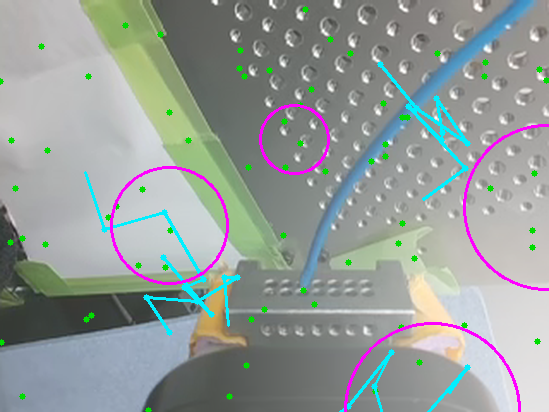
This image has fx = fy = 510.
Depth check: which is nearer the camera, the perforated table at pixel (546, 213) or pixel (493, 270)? The perforated table at pixel (546, 213)
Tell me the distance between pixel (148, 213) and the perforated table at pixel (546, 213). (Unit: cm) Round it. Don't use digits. Twenty-eight centimetres
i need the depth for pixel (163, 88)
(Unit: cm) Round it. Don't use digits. Thirty-two centimetres
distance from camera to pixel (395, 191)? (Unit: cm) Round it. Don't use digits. Thirty-one centimetres
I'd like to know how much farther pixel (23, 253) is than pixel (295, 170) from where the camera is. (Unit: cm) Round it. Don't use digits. Twenty-two centimetres
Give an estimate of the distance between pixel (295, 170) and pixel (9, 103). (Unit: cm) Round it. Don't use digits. Twenty-two centimetres
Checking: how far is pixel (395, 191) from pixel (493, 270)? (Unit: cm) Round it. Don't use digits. Nine centimetres
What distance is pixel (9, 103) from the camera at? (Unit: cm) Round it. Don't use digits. Thirty-nine centimetres
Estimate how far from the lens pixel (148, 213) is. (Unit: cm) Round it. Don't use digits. Forty-one centimetres
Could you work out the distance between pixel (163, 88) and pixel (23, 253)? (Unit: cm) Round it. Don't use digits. Thirty-two centimetres
